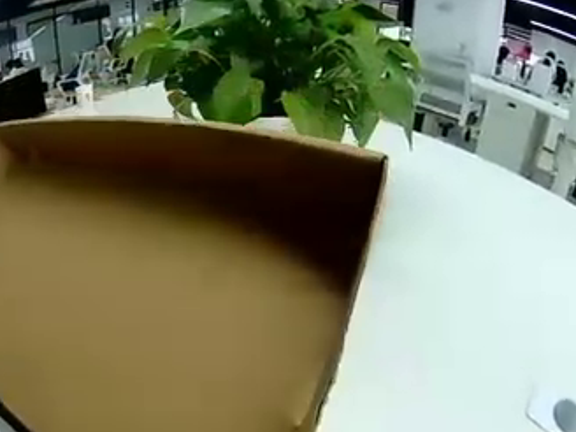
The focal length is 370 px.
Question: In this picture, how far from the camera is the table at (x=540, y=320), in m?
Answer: 0.334 meters.

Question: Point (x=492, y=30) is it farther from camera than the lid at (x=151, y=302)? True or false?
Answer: True.

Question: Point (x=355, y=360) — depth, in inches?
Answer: 11.2 inches.

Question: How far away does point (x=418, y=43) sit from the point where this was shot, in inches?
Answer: 180.1 inches.

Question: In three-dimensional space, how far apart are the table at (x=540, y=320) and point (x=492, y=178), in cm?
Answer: 42.8 centimeters.

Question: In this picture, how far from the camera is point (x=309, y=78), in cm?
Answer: 40.9 centimeters.

